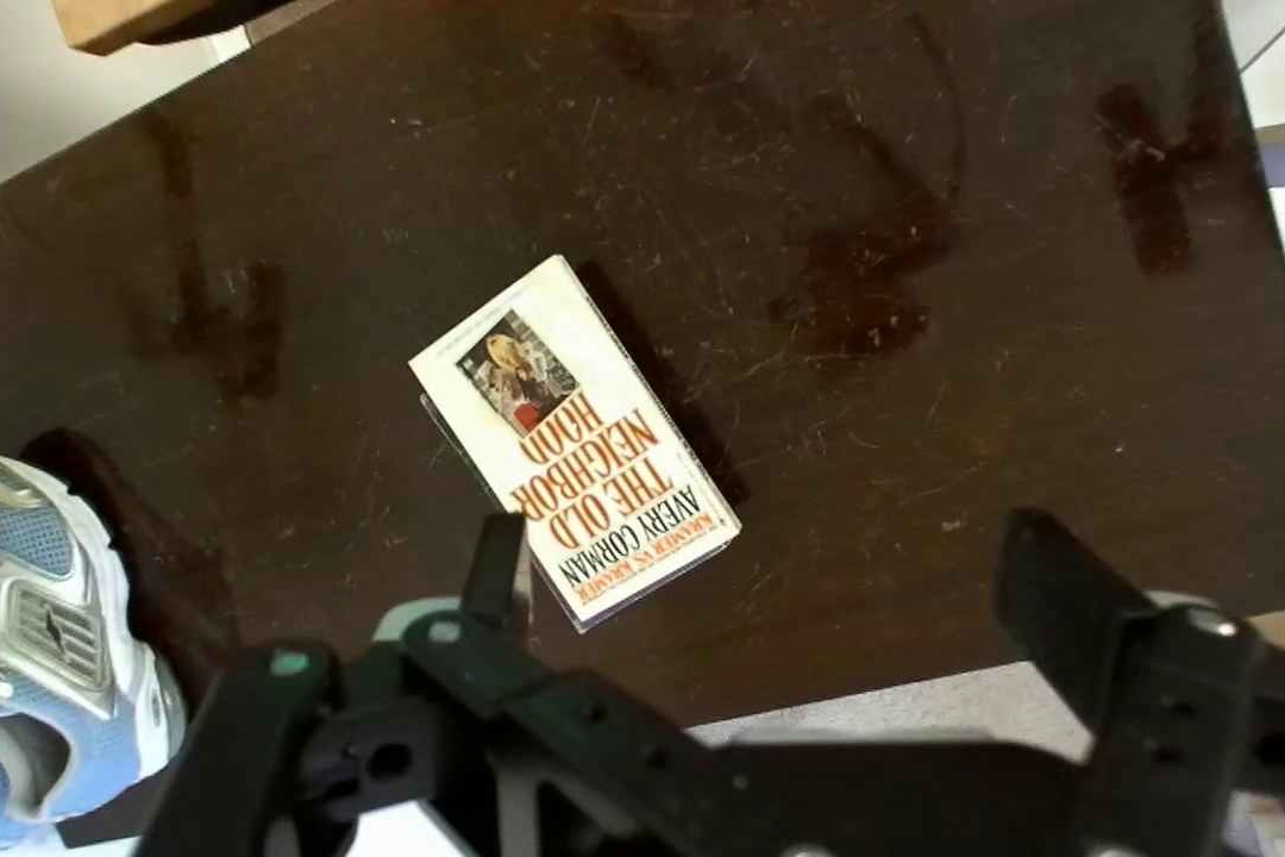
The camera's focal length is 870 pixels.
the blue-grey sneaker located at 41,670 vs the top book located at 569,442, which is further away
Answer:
blue-grey sneaker
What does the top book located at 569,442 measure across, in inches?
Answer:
4.3
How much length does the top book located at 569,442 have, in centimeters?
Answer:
18.2
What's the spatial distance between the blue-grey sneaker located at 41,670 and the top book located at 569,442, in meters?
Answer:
0.386
